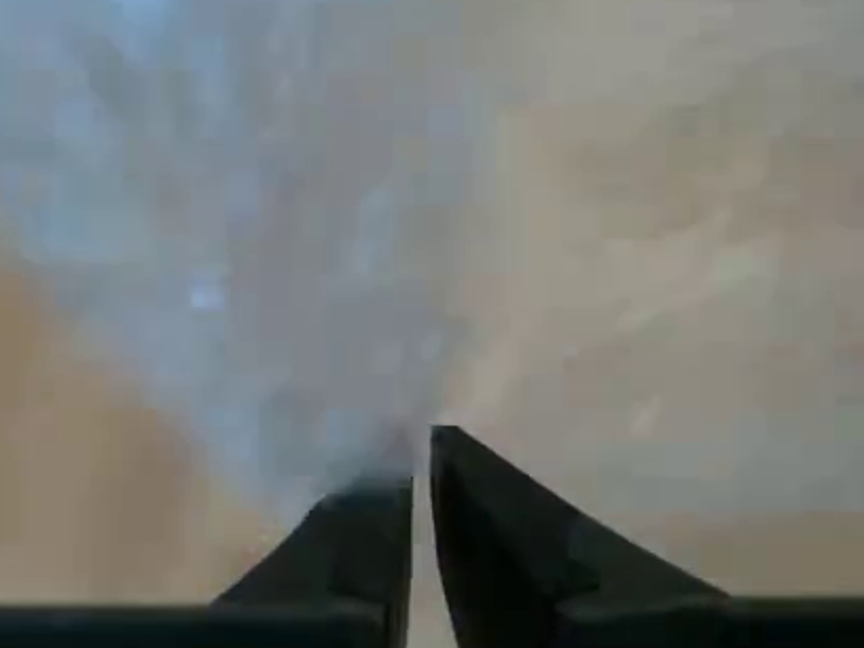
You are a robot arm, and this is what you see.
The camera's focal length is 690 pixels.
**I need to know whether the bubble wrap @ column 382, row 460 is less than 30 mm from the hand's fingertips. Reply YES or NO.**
YES.

